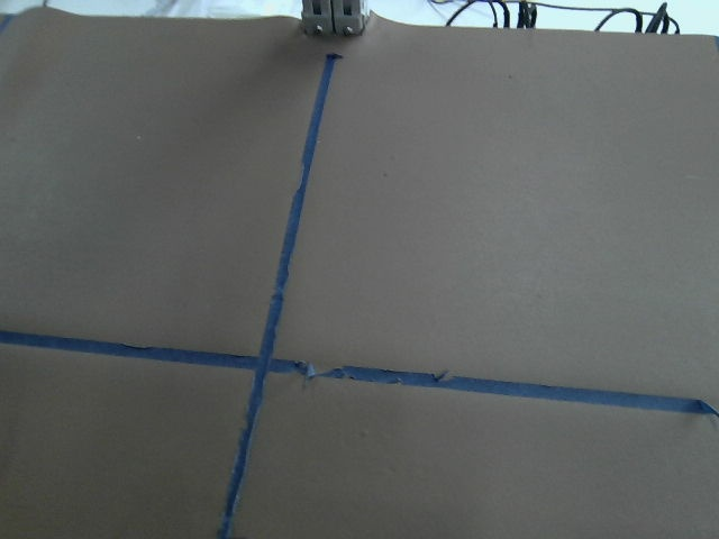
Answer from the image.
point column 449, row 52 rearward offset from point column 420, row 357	16.6 centimeters.
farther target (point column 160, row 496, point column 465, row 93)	Point column 465, row 93.
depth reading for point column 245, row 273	42.4 centimeters.
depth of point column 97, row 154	49.7 centimeters.
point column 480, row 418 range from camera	35.7 centimeters.
